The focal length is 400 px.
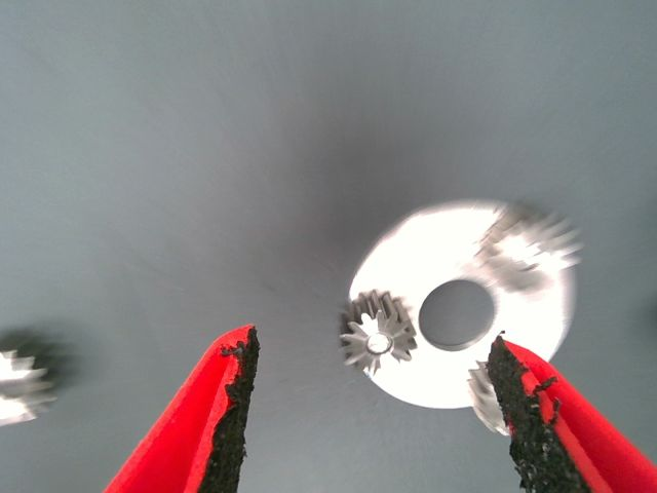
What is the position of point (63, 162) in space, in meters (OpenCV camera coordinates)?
(-0.147, -0.048, 0.215)

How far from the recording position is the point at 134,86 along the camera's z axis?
0.672 ft

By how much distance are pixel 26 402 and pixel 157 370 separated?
0.247ft

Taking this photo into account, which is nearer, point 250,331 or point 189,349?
point 250,331

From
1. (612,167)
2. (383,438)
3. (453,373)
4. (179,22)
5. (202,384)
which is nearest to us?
(202,384)

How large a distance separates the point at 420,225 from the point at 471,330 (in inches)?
3.19

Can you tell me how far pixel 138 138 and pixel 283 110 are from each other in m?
0.08

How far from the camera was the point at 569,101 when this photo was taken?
0.22 m

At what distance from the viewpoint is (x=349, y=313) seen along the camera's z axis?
0.833ft

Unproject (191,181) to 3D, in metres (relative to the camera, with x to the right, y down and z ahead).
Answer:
(-0.080, -0.039, 0.222)

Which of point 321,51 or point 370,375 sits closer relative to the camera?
point 321,51

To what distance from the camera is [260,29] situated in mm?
200

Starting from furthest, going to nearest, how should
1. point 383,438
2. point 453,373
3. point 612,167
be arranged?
point 383,438, point 453,373, point 612,167

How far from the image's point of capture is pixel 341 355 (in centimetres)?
26.5

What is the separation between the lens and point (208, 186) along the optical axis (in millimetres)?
224

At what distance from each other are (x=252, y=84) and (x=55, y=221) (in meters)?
0.14

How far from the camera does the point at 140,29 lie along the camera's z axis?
197mm

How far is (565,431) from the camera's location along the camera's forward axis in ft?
0.22

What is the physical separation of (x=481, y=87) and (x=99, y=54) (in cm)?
19.9

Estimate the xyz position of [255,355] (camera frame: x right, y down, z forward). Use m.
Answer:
(-0.018, 0.023, 0.089)

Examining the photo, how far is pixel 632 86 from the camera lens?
0.22m

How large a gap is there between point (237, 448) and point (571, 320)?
0.854 feet

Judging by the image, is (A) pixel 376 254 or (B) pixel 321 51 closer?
(B) pixel 321 51
